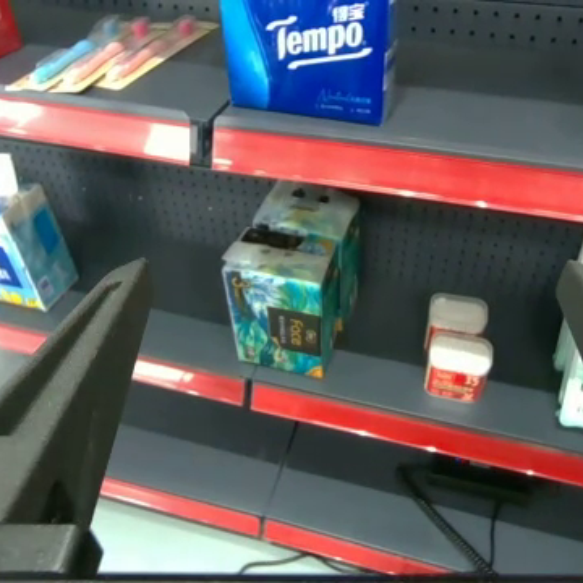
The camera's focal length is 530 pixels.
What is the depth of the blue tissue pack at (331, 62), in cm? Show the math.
Real size ≈ 15.7 cm
Endpoints: (227, 62), (394, 62)
Apparent size = 394 - 227 = 167 px
Distance from the camera = focal length * real size / apparent size = 530 * 15.7 / 167 = 49.8 cm
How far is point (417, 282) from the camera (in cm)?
89.3
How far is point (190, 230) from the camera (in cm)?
95.2
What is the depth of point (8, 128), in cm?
55.4
